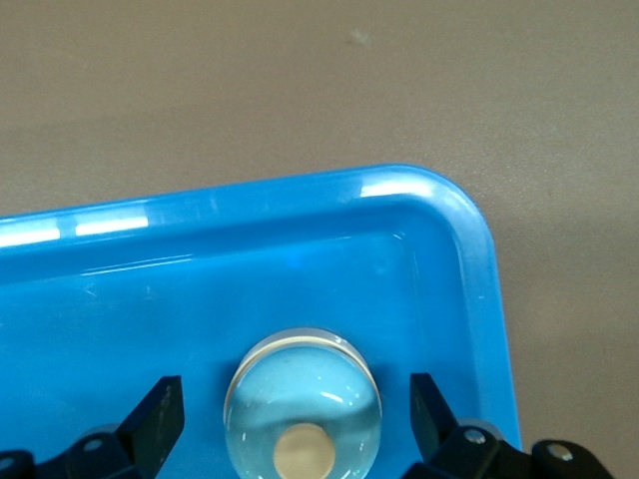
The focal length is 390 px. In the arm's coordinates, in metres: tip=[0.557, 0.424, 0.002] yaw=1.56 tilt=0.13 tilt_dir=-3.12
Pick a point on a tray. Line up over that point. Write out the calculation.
Tray: pixel (134, 291)
Spot straight below the gripper: (296, 381)
Gap right in the picture ≈ -0.069 m
Gap up in the picture ≈ 0.038 m
Picture right, in the arm's axes = (cos(yaw), sin(yaw)) = (cos(1.56), sin(1.56)) = (0.011, 1.000)
Picture up, in the arm's axes = (-sin(yaw), cos(yaw)) = (-1.000, 0.011)
Move = gap right * picture right + gap up * picture up = -0.069 * (0.011, 1.000) + 0.038 * (-1.000, 0.011) = (-0.039, -0.069) m
Target = tip + move = (0.557, 0.424) + (-0.039, -0.069) = (0.518, 0.355) m
Length of the move = sqrt((-0.039)^2 + (-0.069)^2) = 0.079 m
Lined up before the move (within 0.02 m)? 0.079 >= 0.02, so no
